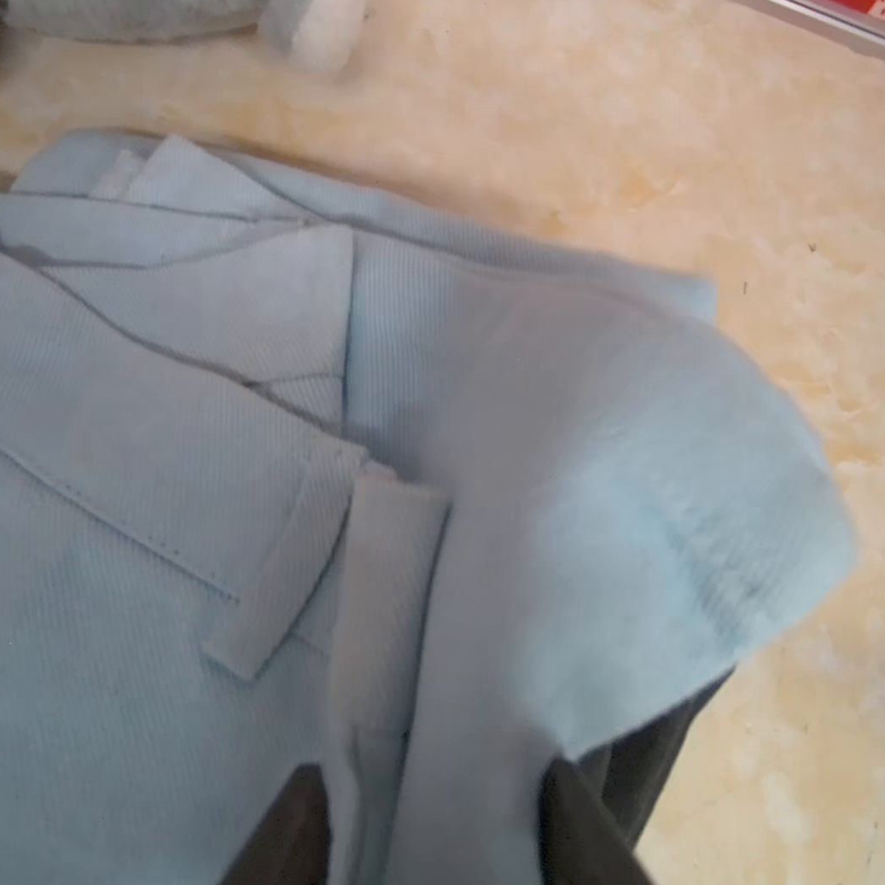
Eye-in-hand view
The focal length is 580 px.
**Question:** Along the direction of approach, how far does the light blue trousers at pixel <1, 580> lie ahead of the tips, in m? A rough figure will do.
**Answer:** 0.06 meters

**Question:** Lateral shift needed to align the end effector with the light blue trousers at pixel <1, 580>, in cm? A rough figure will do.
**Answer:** 11 centimeters to the left

